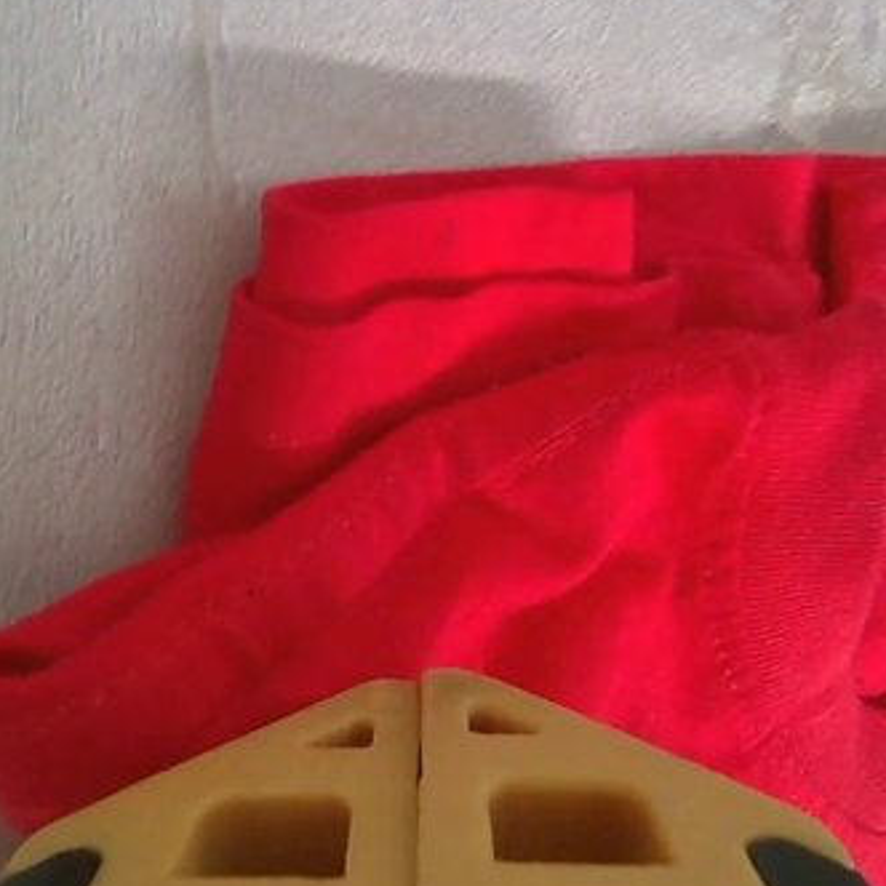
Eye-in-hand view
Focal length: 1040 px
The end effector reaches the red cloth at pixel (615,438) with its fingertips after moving 0.9 in right, 0.4 in up and 1.2 in forward.
